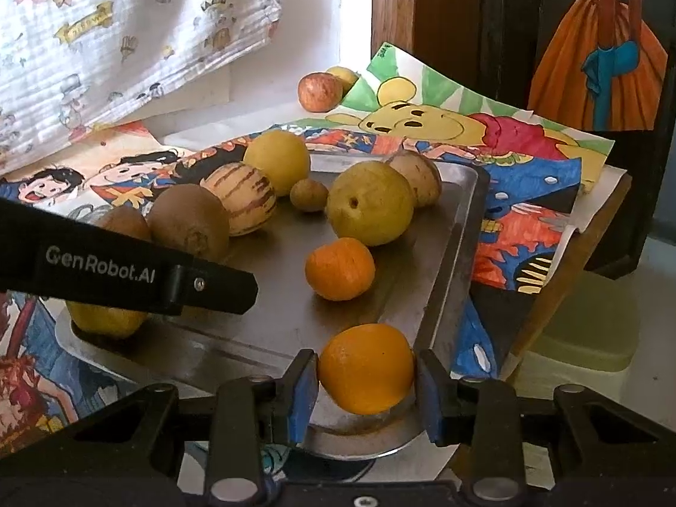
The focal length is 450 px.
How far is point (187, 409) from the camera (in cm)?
8.5
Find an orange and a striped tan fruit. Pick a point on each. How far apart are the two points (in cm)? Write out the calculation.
Orange: at (366, 365), depth ≈ 13.4 cm
Striped tan fruit: at (246, 193), depth ≈ 28.6 cm
Difference in the image plane ≈ 10.7 cm
Depth difference = 28.6 - 13.4 = 15.2 cm
Straight-line distance = √(difference in the image plane² + depth difference²) = √(10.7² + 15.2²) = 18.6 cm
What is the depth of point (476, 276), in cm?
26.0
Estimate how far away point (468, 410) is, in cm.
9.5
